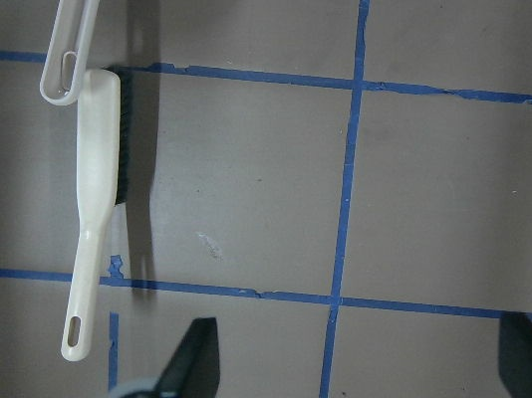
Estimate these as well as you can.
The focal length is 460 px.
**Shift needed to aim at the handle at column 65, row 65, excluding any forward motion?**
23.5 centimeters left, 11.2 centimeters up

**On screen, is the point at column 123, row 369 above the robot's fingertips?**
no

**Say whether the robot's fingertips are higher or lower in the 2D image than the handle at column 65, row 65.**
lower

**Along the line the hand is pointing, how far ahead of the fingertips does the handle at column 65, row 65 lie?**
~25.5 centimeters

